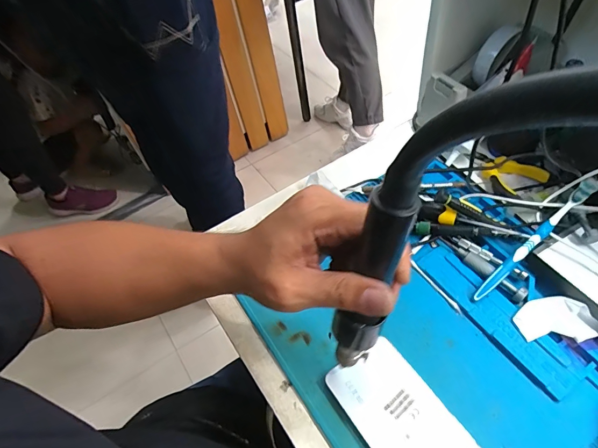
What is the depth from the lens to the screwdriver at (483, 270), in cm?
40.7
